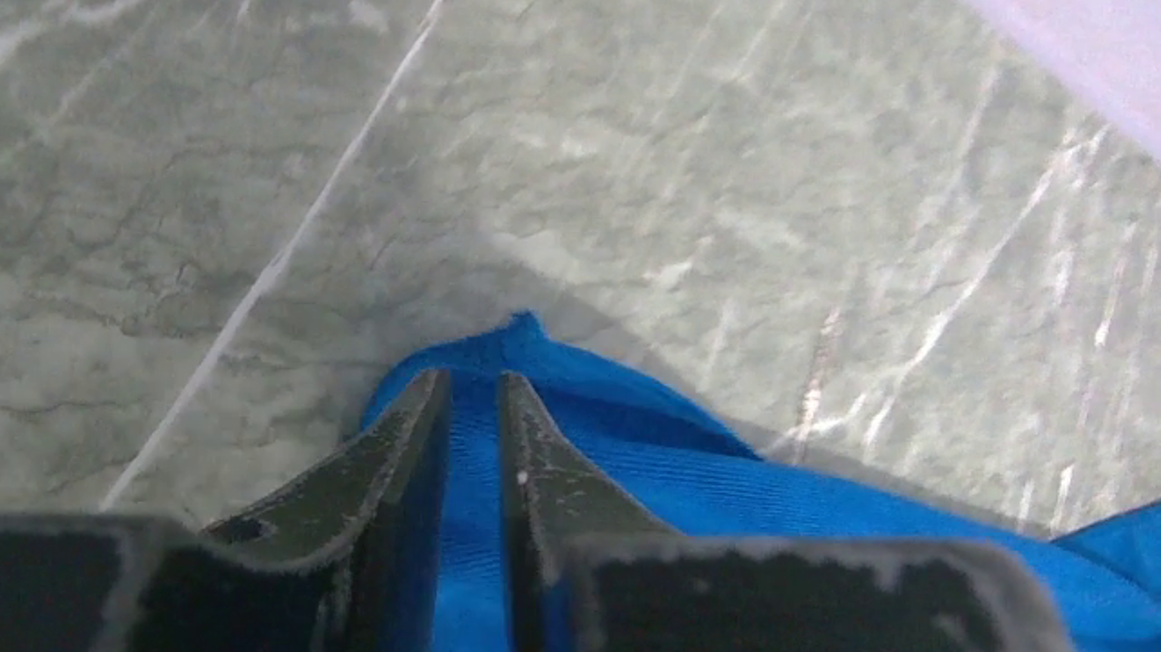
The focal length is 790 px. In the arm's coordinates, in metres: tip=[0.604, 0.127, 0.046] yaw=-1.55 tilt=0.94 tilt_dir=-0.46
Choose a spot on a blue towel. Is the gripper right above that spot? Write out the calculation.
Blue towel: at (1113, 569)
Where the gripper would land: (406, 363)
Error right in the picture ≈ -0.035 m, after correcting for the viewing angle (in raw pixels, the point is right of the landing spot)
Error up in the picture ≈ 0.016 m, after correcting for the viewing angle (in raw pixels, the point is below the landing spot)
Picture right, in the arm's axes = (cos(yaw), sin(yaw)) = (cos(-1.55), sin(-1.55)) = (0.021, -1.000)
Picture up, in the arm's axes = (-sin(yaw), cos(yaw)) = (1.000, 0.021)
Move = error right · picture right + error up · picture up = -0.035 · (0.021, -1.000) + 0.016 · (1.000, 0.021) = (0.015, 0.035) m
New position = tip + move = (0.604, 0.127) + (0.015, 0.035) = (0.619, 0.162) m
Distance to move = √(0.015² + 0.035²) = 0.038 m
Lined up (within 0.02 m)? 0.038 ≥ 0.02, so no
